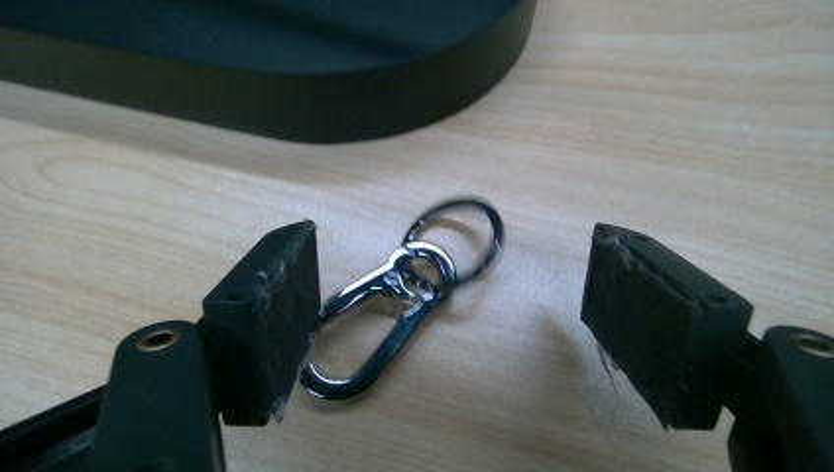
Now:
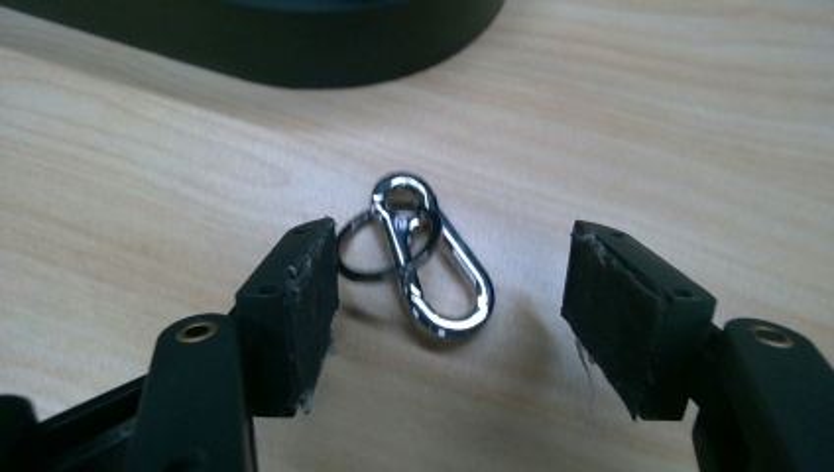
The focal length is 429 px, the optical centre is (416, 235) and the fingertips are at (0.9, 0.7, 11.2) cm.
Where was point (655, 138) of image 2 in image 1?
[702, 161]
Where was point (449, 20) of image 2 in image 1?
[473, 64]
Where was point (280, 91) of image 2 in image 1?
[316, 148]
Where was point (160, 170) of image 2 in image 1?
[206, 237]
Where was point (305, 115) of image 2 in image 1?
[343, 169]
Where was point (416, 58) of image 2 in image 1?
[445, 103]
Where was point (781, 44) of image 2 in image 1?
[823, 50]
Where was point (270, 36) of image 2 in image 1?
[305, 97]
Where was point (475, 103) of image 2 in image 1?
[510, 142]
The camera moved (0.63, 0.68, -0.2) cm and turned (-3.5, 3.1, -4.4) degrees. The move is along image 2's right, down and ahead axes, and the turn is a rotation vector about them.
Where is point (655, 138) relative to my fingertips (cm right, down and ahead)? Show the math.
Match in image 1: (702, 161)
Lens distortion: small
Without the rotation = (702, 161) rotated by (3.5, -3.1, 4.4) degrees = (678, 158)
Shift in x = 678 - 655 = 23 px
Pixels from centre = 678 - 416 = 262 px
Depth = (focal length * move right - pixels from centre * move ahead) / shift = (429 * 0.63 - 262 * (-0.2)) / 23 = (270.27 - (-52.4)) / 23 = 322.67 / 23 = 14.0 cm
Right of the camera = (x - centre x) * depth / focal length = (655 - 416) * 14.0 / 429 = 7.8 cm
Down from the camera = (y - centre y) * depth / focal length = (138 - 235) * 14.0 / 429 = -3.2 cm
From the fingertips = (right, down, depth) - fingertips = (7.8, -3.2, 14.0) - (0.9, 0.7, 11.2) = (6.9, -3.9, 2.8) cm
Would closing now pinch that exact spot? no
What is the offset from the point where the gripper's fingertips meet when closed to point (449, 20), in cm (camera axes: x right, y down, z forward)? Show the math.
Match in image 1: (473, 64)
Lens distortion: small
Without the rotation = (473, 64) rotated by (3.5, -3.1, 4.4) degrees = (465, 38)
Shift in y = 38 - 20 = 18 px
Pixels from centre = 38 - 235 = -197 px
Depth = (focal length * move down - pixels from centre * move ahead) / shift = (429 * 0.68 - (-197) * (-0.2)) / 18 = (291.72 - 39.4) / 18 = 252.32 / 18 = 14.0 cm
Right of the camera = (x - centre x) * depth / focal length = (449 - 416) * 14.0 / 429 = 1.1 cm
Down from the camera = (y - centre y) * depth / focal length = (20 - 235) * 14.0 / 429 = -7.0 cm
From the fingertips = (right, down, depth) - fingertips = (1.1, -7.0, 14.0) - (0.9, 0.7, 11.2) = (0.2, -7.7, 2.8) cm
Would closing now pinch that exact spot? no
